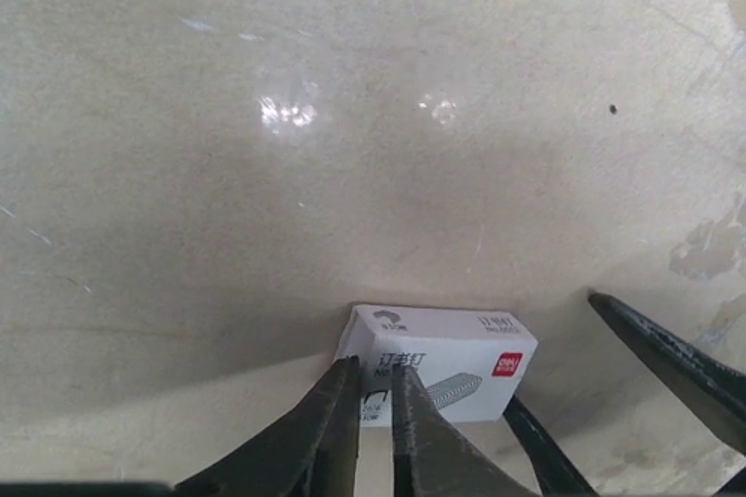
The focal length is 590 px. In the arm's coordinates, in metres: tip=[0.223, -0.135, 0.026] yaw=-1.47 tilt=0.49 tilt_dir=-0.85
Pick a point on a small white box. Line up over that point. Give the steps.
Small white box: pixel (469, 357)
Spot straight below the gripper: (357, 341)
Offset right in the image ≈ 0.028 m
Offset up in the image ≈ -0.005 m
Image right, in the arm's axes = (cos(yaw), sin(yaw)) = (cos(-1.47), sin(-1.47)) = (0.101, -0.995)
Image up, in the arm's axes = (-sin(yaw), cos(yaw)) = (0.995, 0.101)
Move = offset right × image right + offset up × image up = 0.028 × (0.101, -0.995) + (-0.005) × (0.995, 0.101) = (-0.002, -0.028) m
Target = tip + move = (0.223, -0.135) + (-0.002, -0.028) = (0.221, -0.163) m
Length of the move = √((-0.002)² + (-0.028)²) = 0.028 m
Lined up to begin with (within 0.02 m)? 0.028 ≥ 0.02, so no
